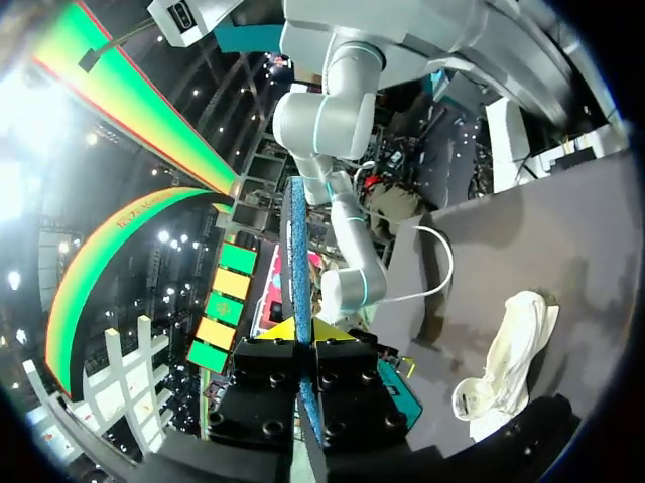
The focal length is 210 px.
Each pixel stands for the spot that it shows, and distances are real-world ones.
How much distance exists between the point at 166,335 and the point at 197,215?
3.748 meters

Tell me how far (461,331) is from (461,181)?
159.4cm

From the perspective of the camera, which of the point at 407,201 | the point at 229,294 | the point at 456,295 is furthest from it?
the point at 229,294

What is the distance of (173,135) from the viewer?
3.364 metres

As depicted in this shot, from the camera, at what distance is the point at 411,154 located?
2.675m

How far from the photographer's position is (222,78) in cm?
444.3

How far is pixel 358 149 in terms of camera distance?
1.143ft

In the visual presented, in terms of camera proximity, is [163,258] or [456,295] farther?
[163,258]

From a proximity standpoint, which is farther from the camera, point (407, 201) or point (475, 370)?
point (407, 201)

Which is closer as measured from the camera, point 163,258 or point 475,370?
point 475,370

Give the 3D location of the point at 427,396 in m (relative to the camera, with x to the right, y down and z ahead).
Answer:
(0.310, 0.430, 0.407)

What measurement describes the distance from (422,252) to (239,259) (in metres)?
6.359

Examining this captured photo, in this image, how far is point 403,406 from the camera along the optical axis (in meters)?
0.415

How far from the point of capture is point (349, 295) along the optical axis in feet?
1.602

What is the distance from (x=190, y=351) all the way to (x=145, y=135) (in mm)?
6614

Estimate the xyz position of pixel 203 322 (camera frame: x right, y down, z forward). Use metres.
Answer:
(-3.761, 2.745, 6.087)

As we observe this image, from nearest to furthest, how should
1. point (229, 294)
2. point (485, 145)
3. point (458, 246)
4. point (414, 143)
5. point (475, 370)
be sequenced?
point (475, 370) < point (458, 246) < point (485, 145) < point (414, 143) < point (229, 294)

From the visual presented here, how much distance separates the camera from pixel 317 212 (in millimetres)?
2429

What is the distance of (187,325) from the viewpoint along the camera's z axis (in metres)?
5.750

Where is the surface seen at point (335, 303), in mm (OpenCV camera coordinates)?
(47, 148, 488)

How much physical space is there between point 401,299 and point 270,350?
2.611ft

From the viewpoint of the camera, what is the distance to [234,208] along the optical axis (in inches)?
91.62

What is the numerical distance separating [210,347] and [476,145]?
25.999 feet
